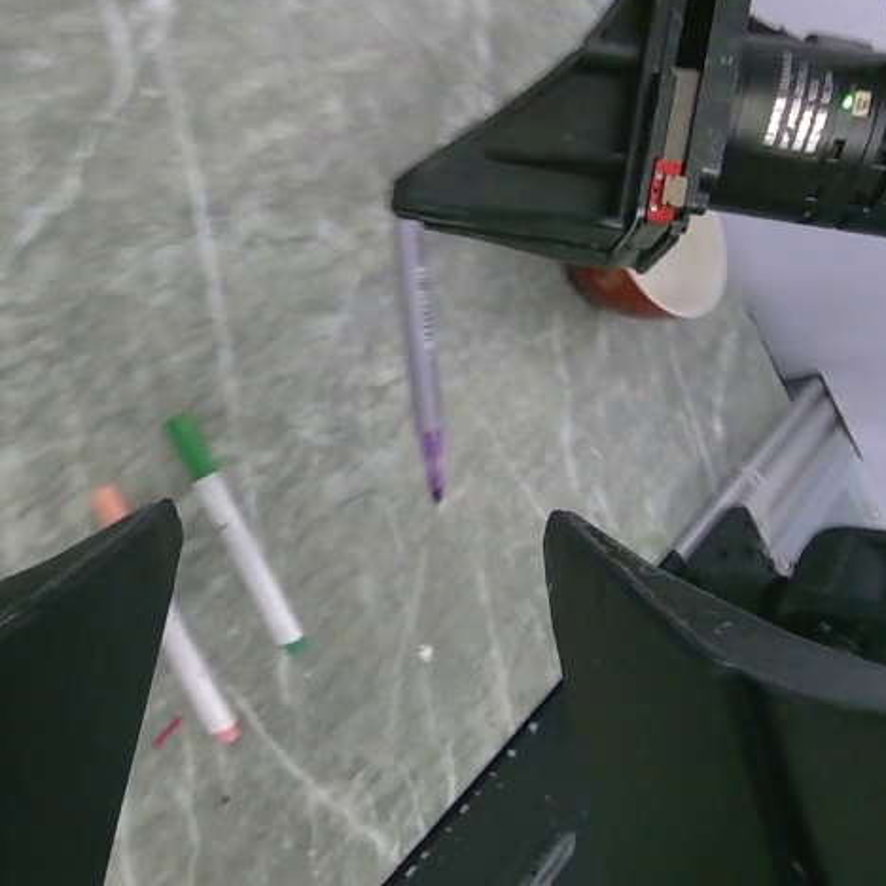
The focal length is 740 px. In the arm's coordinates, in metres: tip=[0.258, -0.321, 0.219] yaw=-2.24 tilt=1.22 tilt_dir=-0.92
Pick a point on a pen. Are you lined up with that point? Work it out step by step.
Pen: pixel (407, 247)
Spot straight below the gripper: (112, 578)
Offset right in the image ≈ 0.062 m
Offset up in the image ≈ 0.115 m
Image right, in the arm's axes = (cos(yaw), sin(yaw)) = (cos(-2.24), sin(-2.24)) = (-0.620, -0.784)
Image up, in the arm's axes = (-sin(yaw), cos(yaw)) = (0.784, -0.620)
Move = offset right × image right + offset up × image up = 0.062 × (-0.620, -0.784) + 0.115 × (0.784, -0.620) = (0.052, -0.120) m
Goal = tip + move = (0.258, -0.321) + (0.052, -0.120) = (0.310, -0.441) m
Length of the move = √(0.052² + (-0.120)²) = 0.131 m
Lined up (within 0.02 m)? 0.131 ≥ 0.02, so no
